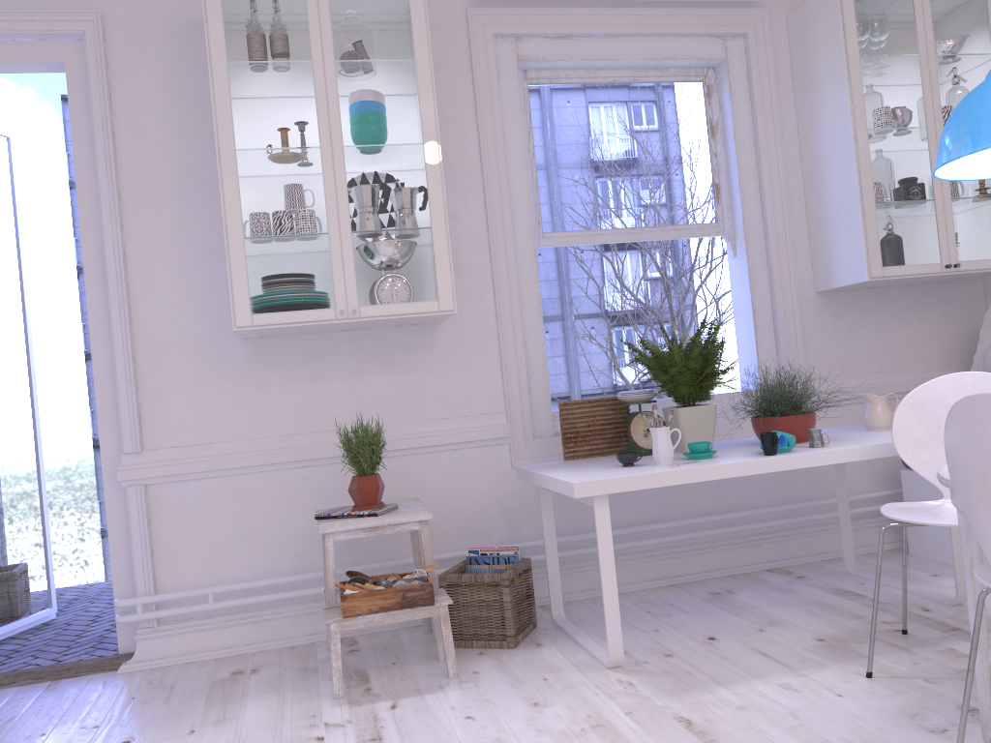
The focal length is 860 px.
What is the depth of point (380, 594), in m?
2.822
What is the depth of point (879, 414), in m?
3.377
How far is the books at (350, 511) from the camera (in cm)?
309.7
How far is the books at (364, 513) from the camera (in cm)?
309.7
